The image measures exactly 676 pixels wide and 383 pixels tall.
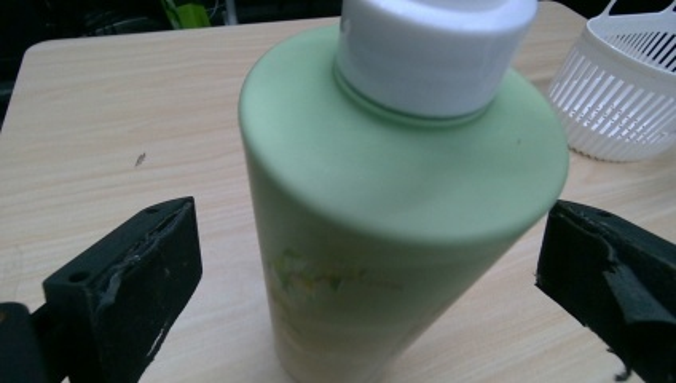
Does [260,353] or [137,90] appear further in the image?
[137,90]

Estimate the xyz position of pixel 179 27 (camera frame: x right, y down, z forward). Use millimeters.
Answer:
(-576, -594, 1246)

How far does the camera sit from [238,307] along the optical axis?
229mm

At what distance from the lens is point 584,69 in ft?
1.053

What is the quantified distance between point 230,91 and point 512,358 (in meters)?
0.347

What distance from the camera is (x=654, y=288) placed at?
2.48 inches

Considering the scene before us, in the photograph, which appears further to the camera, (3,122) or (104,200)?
(3,122)

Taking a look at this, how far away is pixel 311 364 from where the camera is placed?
0.154m

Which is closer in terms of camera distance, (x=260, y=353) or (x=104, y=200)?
(x=260, y=353)

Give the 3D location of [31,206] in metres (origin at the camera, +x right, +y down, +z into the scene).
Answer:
(-0.234, 0.011, 0.261)

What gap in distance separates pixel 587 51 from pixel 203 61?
394 millimetres

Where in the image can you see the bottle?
[383, 216]

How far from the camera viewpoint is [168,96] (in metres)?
0.356

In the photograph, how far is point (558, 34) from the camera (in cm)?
53.4

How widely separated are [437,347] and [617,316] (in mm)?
176

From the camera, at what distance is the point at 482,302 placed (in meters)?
0.248

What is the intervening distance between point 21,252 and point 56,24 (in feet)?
5.472

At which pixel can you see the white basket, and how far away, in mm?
(622, 88), 304 mm

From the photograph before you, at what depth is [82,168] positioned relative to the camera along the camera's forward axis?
0.289 metres
